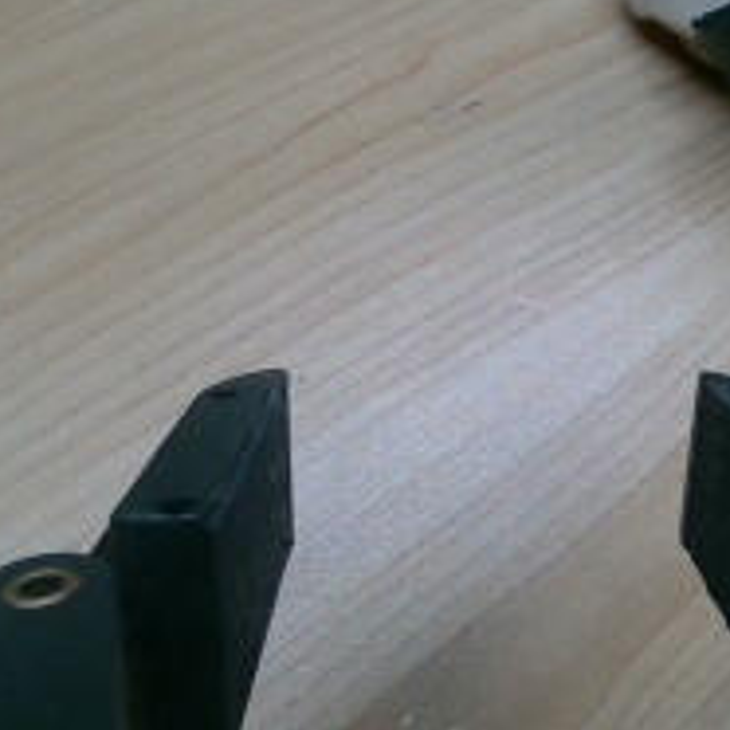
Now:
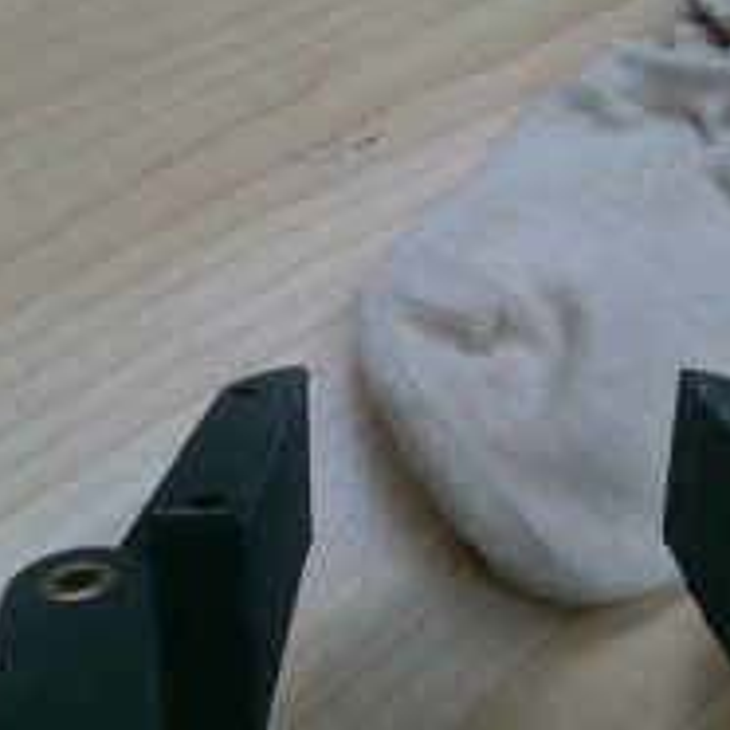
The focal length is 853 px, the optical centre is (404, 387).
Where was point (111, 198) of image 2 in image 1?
[268, 154]
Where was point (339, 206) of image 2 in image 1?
[454, 155]
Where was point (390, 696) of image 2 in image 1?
[533, 511]
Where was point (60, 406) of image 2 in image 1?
[249, 309]
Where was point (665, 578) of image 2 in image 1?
out of view
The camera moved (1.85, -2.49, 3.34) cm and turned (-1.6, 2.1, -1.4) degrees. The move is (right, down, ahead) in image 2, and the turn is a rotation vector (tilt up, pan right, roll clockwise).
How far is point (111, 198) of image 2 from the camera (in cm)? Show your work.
In image 1: (268, 154)
Lens distortion: small
With the camera's turn undone = (268, 154) rotated by (1.6, -2.1, 1.4) degrees = (241, 123)
Disparity in x = 241 - 111 = 130 px
Pixels from centre = 241 - 404 = -163 px
Depth = (focal length * move right - pixels from centre * move ahead) / disparity = (853 * 1.85 - (-163) * 3.34) / 130 = (1578.05 - (-544.42)) / 130 = 2122.47 / 130 = 16.3 cm
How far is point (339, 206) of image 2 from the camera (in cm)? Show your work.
In image 1: (454, 155)
Lens distortion: small
With the camera's turn undone = (454, 155) rotated by (1.6, -2.1, 1.4) degrees = (429, 131)
Disparity in x = 429 - 339 = 90 px
Pixels from centre = 429 - 404 = 25 px
Depth = (focal length * move right - pixels from centre * move ahead) / disparity = (853 * 1.85 - 25 * 3.34) / 90 = (1578.05 - 83.5) / 90 = 1494.55 / 90 = 16.6 cm
